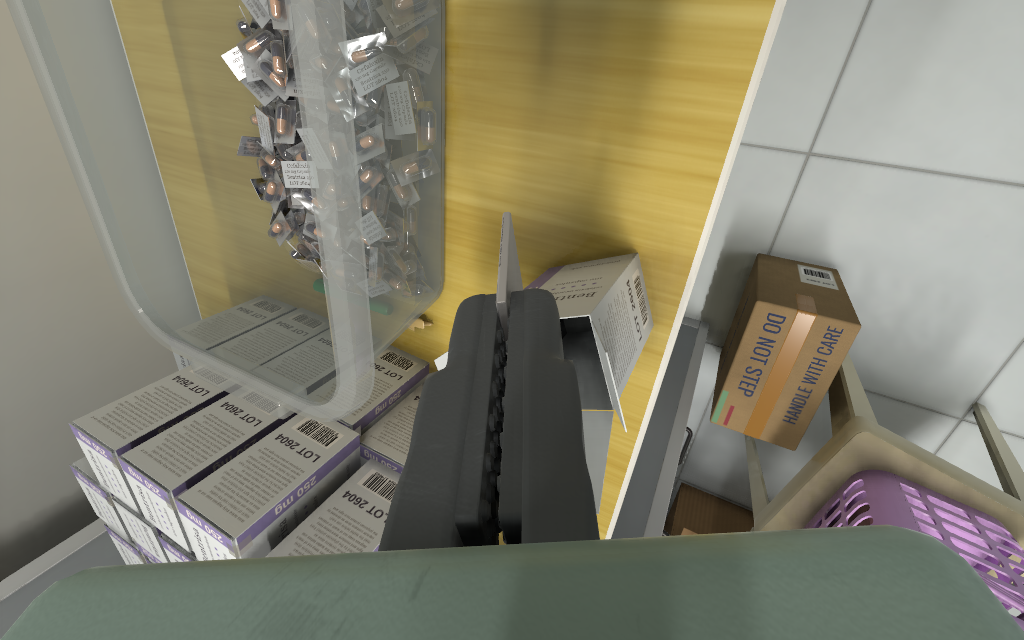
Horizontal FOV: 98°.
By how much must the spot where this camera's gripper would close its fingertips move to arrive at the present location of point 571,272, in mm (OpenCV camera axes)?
(34, -13, 123)

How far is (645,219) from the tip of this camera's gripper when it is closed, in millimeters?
140

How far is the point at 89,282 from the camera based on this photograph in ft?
1.436

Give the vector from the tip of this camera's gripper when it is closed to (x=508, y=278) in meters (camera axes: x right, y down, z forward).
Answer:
(-0.001, 0.004, -0.026)

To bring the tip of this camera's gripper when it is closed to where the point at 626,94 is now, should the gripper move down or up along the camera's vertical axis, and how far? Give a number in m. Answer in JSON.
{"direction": "up", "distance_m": 0.099}

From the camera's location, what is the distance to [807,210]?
798 mm

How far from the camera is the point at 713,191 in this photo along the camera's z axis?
225 mm

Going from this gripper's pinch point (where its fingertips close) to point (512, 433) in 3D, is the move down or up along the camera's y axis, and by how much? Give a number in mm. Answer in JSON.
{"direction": "down", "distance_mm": 33}

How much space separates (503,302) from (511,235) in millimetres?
36

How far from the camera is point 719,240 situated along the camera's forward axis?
0.883 metres

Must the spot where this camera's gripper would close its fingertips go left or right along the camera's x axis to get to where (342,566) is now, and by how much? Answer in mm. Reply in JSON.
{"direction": "left", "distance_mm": 16}

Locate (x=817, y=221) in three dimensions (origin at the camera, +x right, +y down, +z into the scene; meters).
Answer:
(0.546, -0.176, 0.798)

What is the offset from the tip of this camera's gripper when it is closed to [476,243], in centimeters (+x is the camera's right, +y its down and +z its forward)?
(-2.4, -3.7, 16.8)

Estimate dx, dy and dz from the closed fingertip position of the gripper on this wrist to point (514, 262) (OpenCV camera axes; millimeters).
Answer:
(1, -2, -5)

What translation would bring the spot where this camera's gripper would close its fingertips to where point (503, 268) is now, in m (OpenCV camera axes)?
(-0.002, 0.002, -0.024)

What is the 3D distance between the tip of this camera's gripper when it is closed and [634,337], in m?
0.120

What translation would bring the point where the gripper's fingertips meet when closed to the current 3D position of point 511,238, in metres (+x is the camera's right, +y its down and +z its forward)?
(0.000, -0.009, -0.006)

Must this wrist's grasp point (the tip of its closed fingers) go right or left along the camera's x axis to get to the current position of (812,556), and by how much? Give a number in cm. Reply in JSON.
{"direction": "right", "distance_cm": 2.4}
